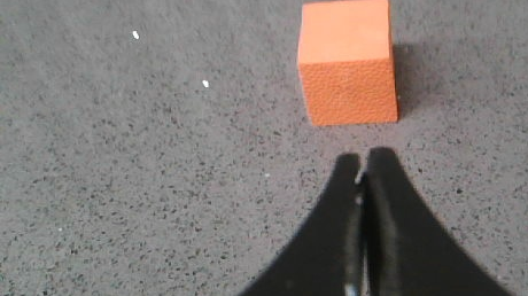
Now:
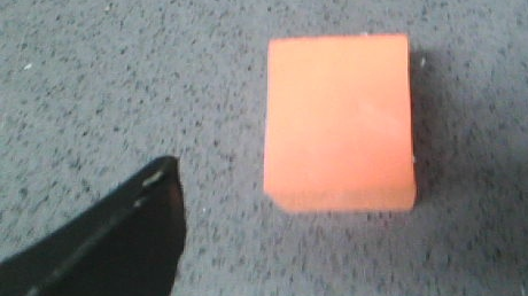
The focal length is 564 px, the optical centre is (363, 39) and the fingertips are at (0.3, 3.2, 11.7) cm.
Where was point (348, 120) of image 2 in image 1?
[350, 32]
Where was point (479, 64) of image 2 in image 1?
[445, 49]
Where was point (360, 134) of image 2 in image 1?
[357, 37]
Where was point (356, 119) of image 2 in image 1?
[355, 32]
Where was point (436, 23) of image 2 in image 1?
[416, 30]
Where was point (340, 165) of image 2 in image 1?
[344, 50]
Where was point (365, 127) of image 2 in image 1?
[361, 35]
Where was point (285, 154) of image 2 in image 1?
[311, 48]
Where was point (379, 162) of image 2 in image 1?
[368, 49]
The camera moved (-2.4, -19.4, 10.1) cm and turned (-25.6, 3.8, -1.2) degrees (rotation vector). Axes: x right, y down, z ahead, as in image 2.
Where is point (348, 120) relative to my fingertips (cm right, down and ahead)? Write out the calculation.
Match in image 1: (350, 32)
Lens distortion: small
With the camera's turn undone = (350, 32) rotated by (25.6, -3.8, 1.2) degrees = (311, -241)
Parallax in y = -241 - 120 = -361 px
Pixels from centre = -241 - 39 = -280 px
Depth = (focal length * move down - pixels from centre * move ahead) / parallax = (564 * (-19.4) - (-280) * 10.1) / (-361) = (-10941.6 - (-2828)) / (-361) = -8113.6 / (-361) = 22.5 cm
Right of the camera = (x - centre x) * depth / focal length = (348 - 363) * 22.5 / 564 = -0.6 cm
Down from the camera = (y - centre y) * depth / focal length = (120 - 39) * 22.5 / 564 = 3.2 cm
Offset = (right, down, depth) - fingertips = (-0.6, 3.2, 22.5) - (0.3, 3.2, 11.7) = (-0.9, 0.0, 10.8) cm
Is that point where the fingertips would close? no
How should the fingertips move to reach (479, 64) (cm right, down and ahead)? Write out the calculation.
Match in image 1: (445, 49)
Lens distortion: small
With the camera's turn undone = (445, 49) rotated by (25.6, -3.8, 1.2) degrees = (415, -217)
Parallax in y = -217 - 64 = -281 px
Pixels from centre = -217 - 39 = -256 px
Depth = (focal length * move down - pixels from centre * move ahead) / parallax = (564 * (-19.4) - (-256) * 10.1) / (-281) = (-10941.6 - (-2585.6)) / (-281) = -8356 / (-281) = 29.7 cm
Right of the camera = (x - centre x) * depth / focal length = (479 - 363) * 29.7 / 564 = 6.1 cm
Down from the camera = (y - centre y) * depth / focal length = (64 - 39) * 29.7 / 564 = 1.3 cm
Offset = (right, down, depth) - fingertips = (6.1, 1.3, 29.7) - (0.3, 3.2, 11.7) = (5.8, -1.9, 18.0) cm
Is that point where the fingertips would close? no
